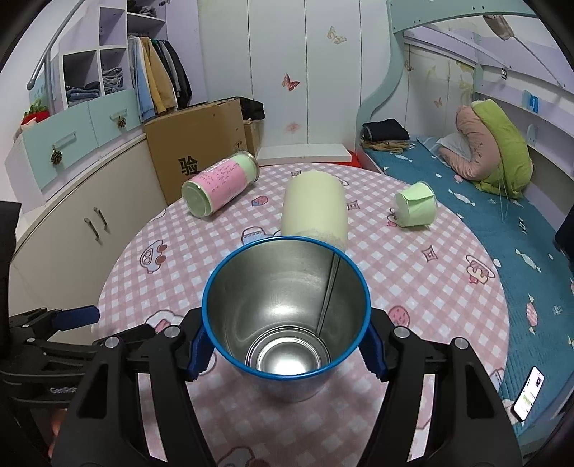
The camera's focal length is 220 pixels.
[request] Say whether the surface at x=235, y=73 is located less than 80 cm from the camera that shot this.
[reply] Nope
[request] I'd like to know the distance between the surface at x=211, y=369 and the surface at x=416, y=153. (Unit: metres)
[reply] 1.683 m
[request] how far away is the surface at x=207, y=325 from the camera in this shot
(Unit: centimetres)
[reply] 7.7 cm
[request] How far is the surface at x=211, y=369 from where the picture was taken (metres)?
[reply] 0.159 m
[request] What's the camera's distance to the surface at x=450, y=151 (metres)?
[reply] 1.134 m
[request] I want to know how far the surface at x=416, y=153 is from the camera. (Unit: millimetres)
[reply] 1317 mm
